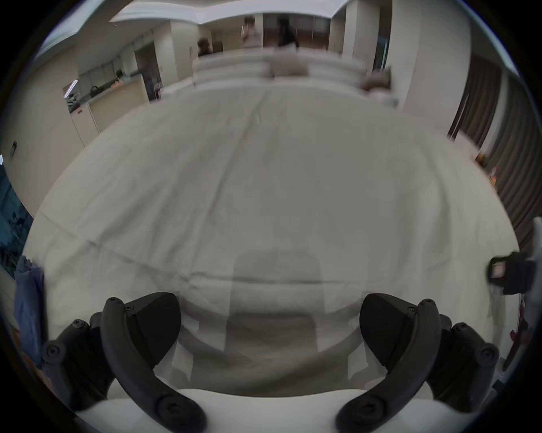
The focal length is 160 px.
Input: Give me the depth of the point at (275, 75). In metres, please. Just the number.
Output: 1.37
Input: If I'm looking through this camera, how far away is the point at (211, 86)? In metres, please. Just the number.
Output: 1.34
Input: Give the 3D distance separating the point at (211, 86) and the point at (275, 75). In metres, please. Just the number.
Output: 0.74
